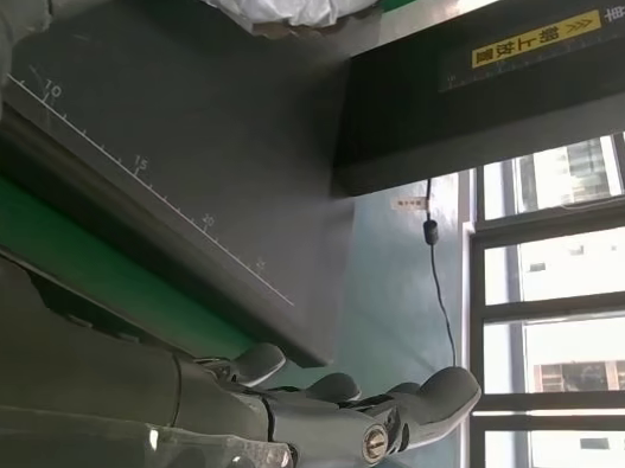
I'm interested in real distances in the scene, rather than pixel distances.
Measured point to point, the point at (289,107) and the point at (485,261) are 281 centimetres apart.
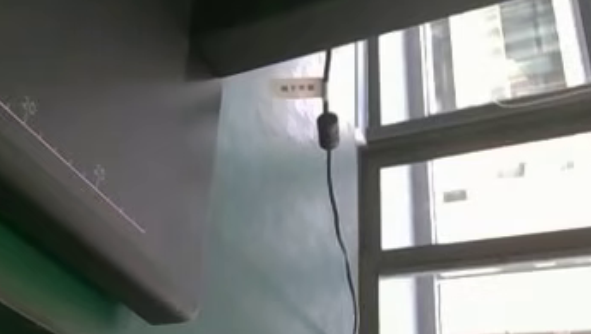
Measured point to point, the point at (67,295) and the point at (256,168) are 24 centimetres apart.
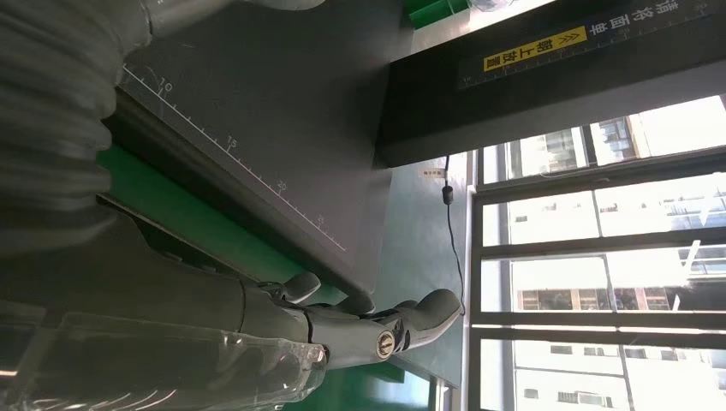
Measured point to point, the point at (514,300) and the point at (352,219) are 258 centimetres apart.
